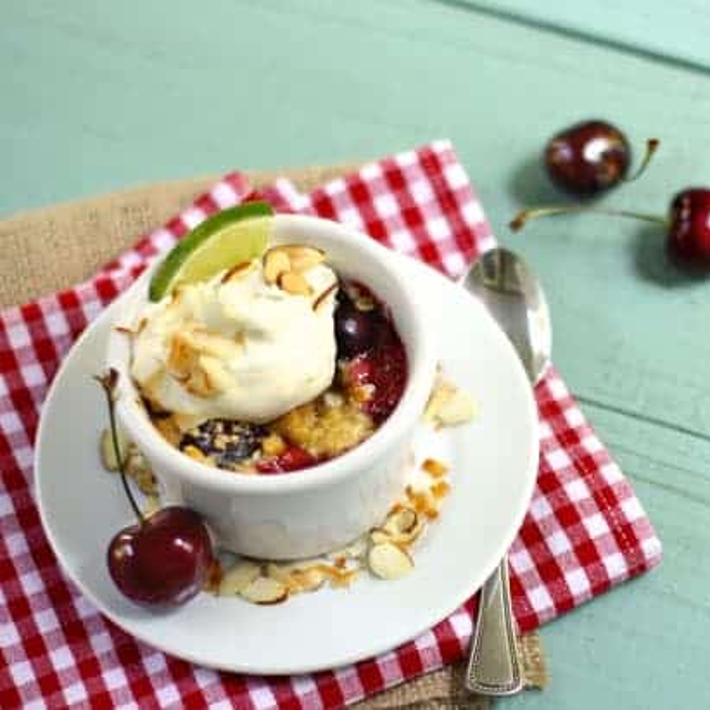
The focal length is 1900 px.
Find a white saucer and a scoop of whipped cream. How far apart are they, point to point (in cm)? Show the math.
White saucer: pixel (327, 610), depth: about 53.5 cm
Scoop of whipped cream: pixel (237, 346), depth: about 50.3 cm
Difference in the image plane: about 7.7 cm
Depth difference = 53.5 - 50.3 = 3.2 cm
Total distance = sqrt(difference in the image plane^2 + depth difference^2) = sqrt(7.7^2 + 3.2^2) = 8.3 cm
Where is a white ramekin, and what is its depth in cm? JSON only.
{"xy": [325, 484], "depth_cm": 50.2}
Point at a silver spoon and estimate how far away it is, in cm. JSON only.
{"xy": [534, 355], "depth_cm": 59.8}
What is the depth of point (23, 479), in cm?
56.7
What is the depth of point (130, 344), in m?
0.509
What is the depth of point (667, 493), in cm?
60.0
